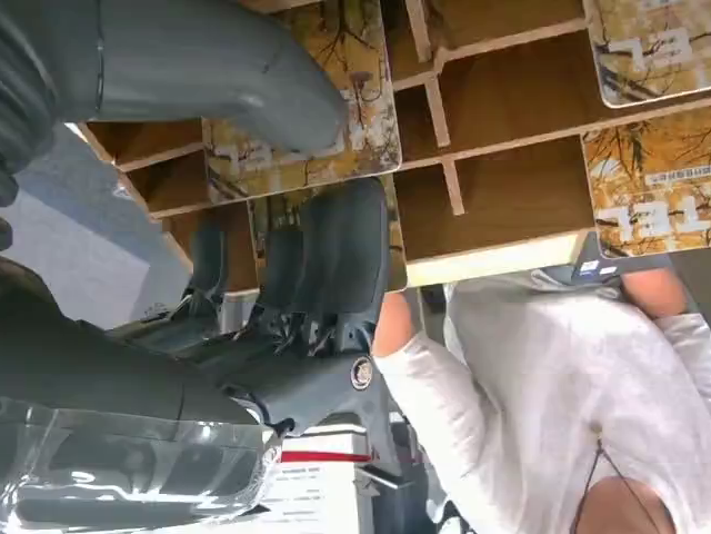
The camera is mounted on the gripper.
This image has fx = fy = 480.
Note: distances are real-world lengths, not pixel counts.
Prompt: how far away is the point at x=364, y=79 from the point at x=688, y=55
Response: 7.4 centimeters

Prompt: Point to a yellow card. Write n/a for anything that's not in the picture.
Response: x=370, y=116

